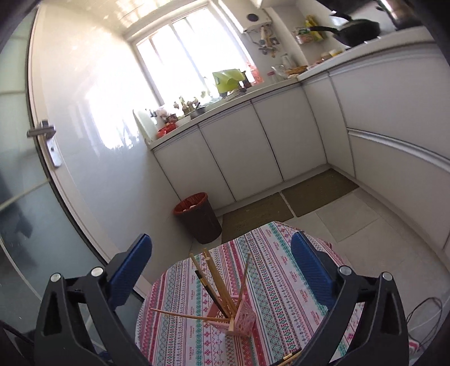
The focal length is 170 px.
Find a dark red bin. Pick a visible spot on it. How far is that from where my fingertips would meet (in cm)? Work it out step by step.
Where the fingertips would meet: at (223, 234), depth ≈ 12.9 cm
Dark red bin: at (197, 216), depth ≈ 108.5 cm
Forward = object depth - fingertip depth = 108.5 - 12.9 = 95.6 cm
Right of the fingertips ≈ -16.0 cm
Down from the fingertips ≈ 15.8 cm
Total distance = √(forward² + right² + down²) = √(95.6² + (-16.0)² + 15.8²) = 98.2 cm
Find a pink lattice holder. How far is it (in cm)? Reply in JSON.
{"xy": [239, 318], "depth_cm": 26.7}
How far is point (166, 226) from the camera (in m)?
1.03
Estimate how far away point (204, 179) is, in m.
1.28
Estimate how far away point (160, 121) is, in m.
1.55
